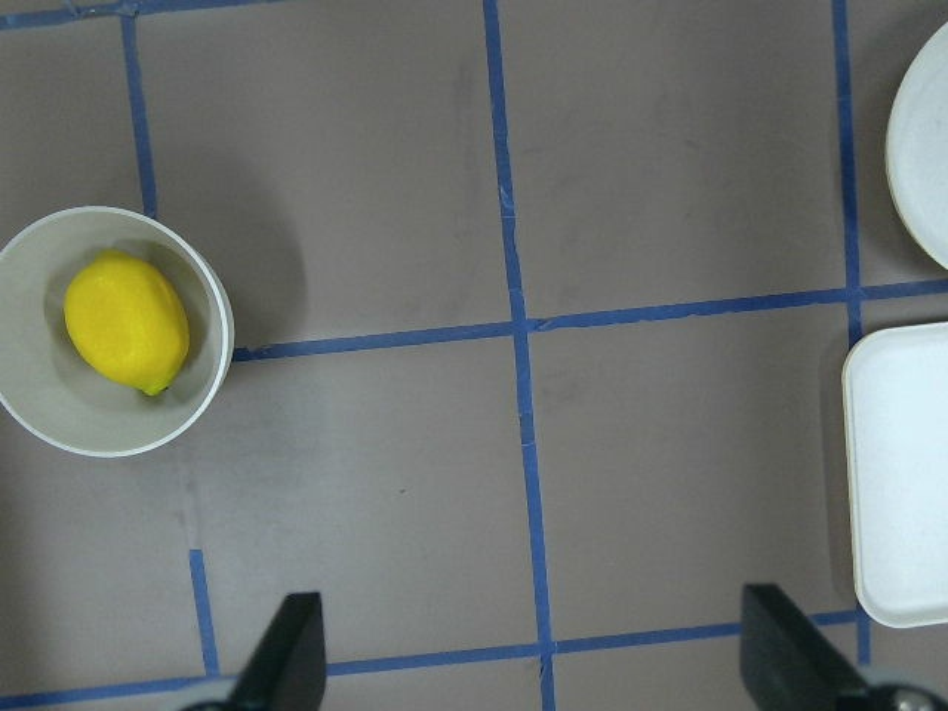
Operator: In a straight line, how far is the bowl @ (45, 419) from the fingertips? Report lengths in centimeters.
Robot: 39.0 cm
